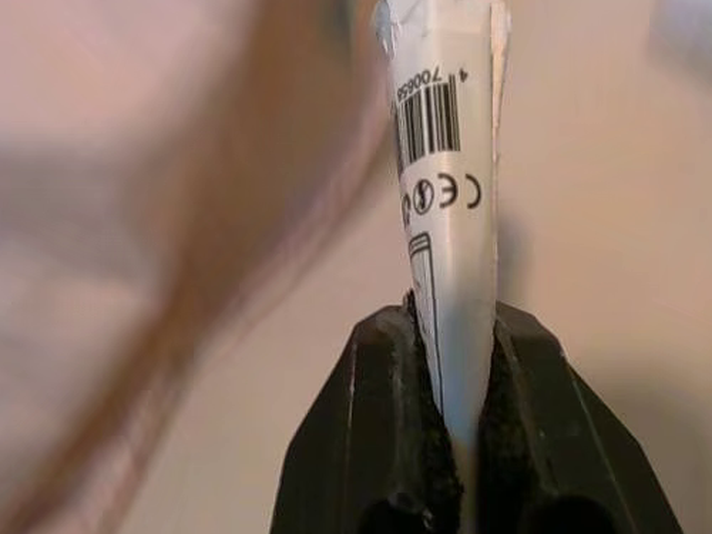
Need depth of the spot at pixel (386, 406) from the camera.
6.5 centimeters

i need the depth for the spot at pixel (398, 81)
8.3 centimeters

How far off is the spot at pixel (467, 148) from whoever took this picture?
7.6 centimeters

